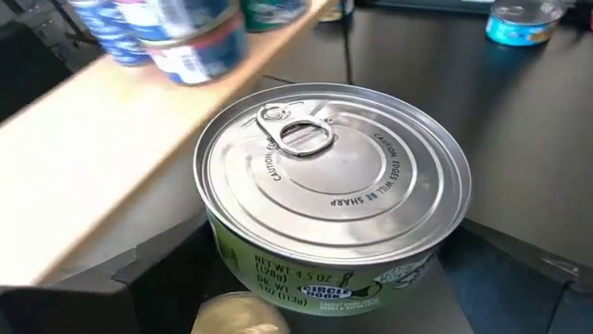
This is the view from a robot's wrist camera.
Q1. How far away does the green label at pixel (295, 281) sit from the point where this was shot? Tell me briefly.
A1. Estimated at 0.08 meters.

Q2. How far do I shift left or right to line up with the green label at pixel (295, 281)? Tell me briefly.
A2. Estimate: 0.01 meters left.

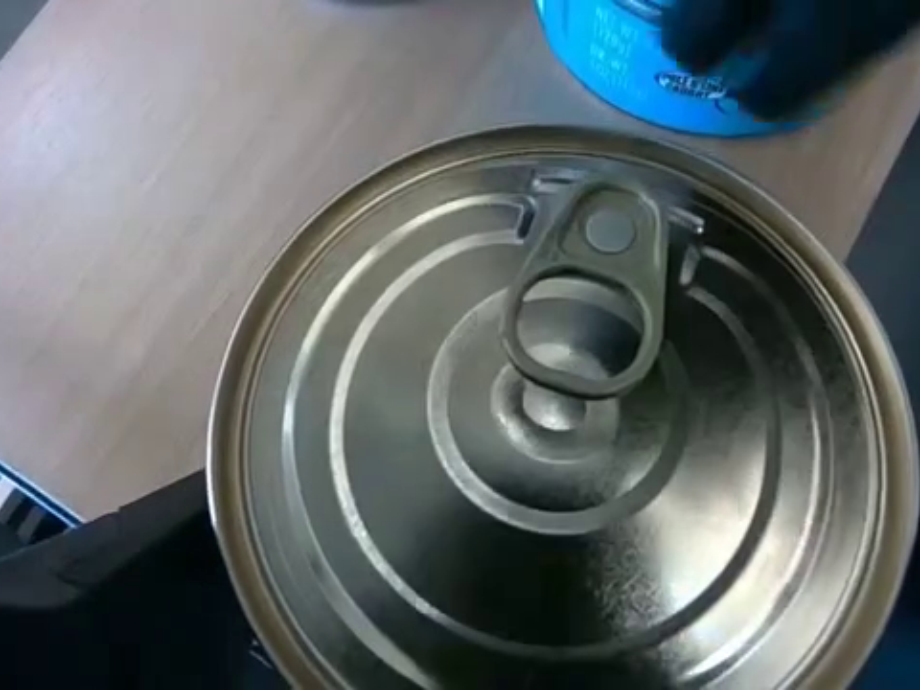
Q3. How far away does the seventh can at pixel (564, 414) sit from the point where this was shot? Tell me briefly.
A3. Estimated at 0.08 meters.

